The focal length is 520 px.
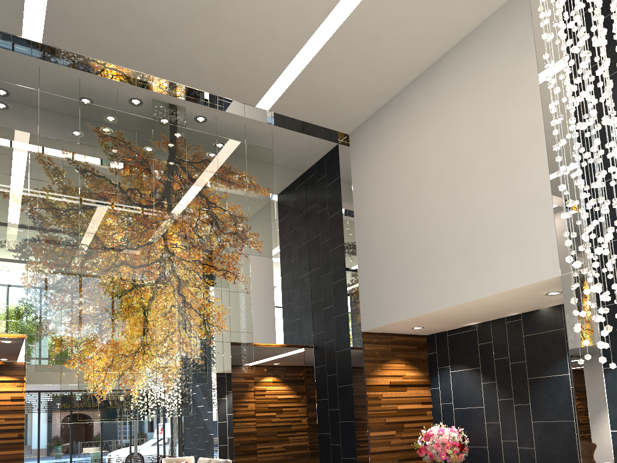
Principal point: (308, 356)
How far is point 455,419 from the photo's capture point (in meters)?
7.85

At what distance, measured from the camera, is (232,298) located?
7.22 metres

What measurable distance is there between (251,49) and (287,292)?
3.67 m

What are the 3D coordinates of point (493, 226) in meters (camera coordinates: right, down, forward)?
(2.04, -1.43, 5.74)

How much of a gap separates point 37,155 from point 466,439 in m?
6.77

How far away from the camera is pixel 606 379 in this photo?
4.65 meters

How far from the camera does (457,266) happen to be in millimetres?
6181

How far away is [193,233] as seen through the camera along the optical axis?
23.1ft

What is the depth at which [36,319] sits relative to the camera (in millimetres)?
5913

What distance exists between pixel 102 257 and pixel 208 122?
2.76 m

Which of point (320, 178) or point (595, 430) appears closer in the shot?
point (595, 430)

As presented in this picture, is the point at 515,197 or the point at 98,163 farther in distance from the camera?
the point at 98,163

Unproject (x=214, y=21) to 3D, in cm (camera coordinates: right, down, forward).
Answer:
(-104, -369, 573)

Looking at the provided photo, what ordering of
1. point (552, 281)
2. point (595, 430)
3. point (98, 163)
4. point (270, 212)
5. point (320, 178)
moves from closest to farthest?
point (595, 430)
point (552, 281)
point (98, 163)
point (270, 212)
point (320, 178)

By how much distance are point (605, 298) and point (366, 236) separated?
4.86 meters

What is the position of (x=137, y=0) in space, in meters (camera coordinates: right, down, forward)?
(-1.78, -3.69, 5.40)

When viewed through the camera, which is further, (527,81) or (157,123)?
(157,123)

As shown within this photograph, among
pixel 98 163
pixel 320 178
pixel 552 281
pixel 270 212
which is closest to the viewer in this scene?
pixel 552 281

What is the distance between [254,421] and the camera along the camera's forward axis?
37.2ft

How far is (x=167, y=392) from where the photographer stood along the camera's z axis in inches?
259

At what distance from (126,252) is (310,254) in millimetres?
3478

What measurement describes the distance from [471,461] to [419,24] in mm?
5670

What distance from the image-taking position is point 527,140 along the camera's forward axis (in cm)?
539
